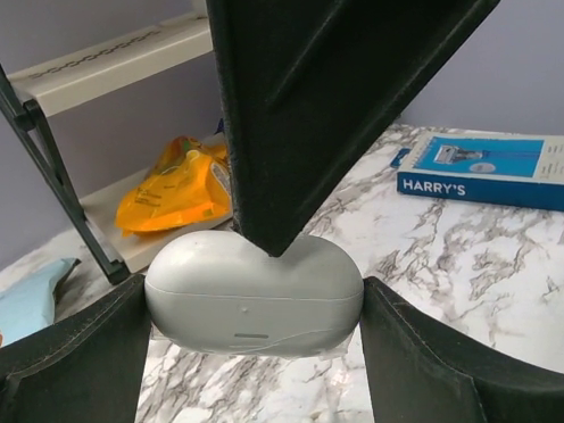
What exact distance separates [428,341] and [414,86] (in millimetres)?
54

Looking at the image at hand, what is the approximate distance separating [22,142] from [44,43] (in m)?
0.156

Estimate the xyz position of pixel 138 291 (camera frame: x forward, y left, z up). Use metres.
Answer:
(0.129, 0.042, -0.024)

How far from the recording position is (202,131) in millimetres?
849

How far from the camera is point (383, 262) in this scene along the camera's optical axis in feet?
1.542

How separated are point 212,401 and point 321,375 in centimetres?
9.5

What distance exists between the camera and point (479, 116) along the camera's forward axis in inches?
27.65

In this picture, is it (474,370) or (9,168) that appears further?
(9,168)

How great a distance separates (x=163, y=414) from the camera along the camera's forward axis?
370 millimetres

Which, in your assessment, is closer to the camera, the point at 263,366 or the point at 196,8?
the point at 263,366

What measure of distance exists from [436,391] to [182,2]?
2.707 ft

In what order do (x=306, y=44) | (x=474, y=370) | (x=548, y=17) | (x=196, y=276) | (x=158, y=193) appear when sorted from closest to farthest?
(x=474, y=370) → (x=306, y=44) → (x=196, y=276) → (x=158, y=193) → (x=548, y=17)

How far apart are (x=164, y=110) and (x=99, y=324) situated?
0.729 meters

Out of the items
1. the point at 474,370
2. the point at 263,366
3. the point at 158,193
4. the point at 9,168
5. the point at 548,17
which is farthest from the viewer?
the point at 9,168

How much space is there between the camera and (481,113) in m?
0.698

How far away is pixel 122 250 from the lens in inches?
21.80

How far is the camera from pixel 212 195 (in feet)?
1.688

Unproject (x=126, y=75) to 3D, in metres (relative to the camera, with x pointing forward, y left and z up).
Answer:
(0.469, 0.163, 0.142)

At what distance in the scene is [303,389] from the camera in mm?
361

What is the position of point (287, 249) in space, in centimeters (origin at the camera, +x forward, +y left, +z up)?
(13.1, -0.1, -1.1)

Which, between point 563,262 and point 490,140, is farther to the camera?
point 490,140

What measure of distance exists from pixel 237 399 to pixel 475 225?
0.312 meters

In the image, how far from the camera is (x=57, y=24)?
2.109ft
